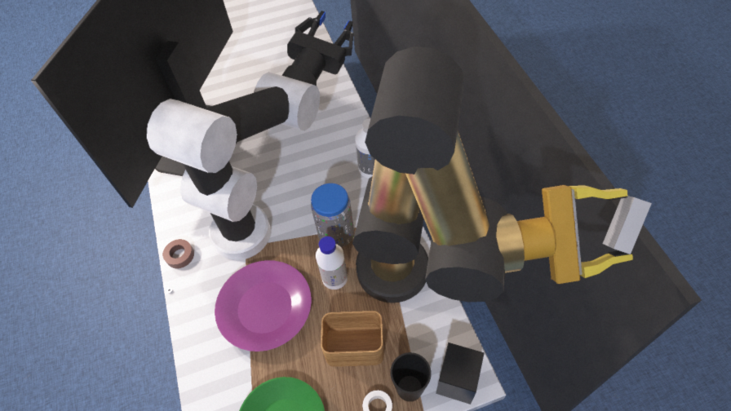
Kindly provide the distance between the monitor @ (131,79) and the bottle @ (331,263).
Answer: About 50.3 cm, straight-line.
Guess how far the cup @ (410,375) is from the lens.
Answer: Roughly 93.7 cm from the viewpoint.
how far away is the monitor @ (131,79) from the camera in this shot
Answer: Estimated at 97.5 cm.
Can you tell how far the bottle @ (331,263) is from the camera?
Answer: I'd estimate 96.0 cm.
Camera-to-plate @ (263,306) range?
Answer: Around 102.8 cm.
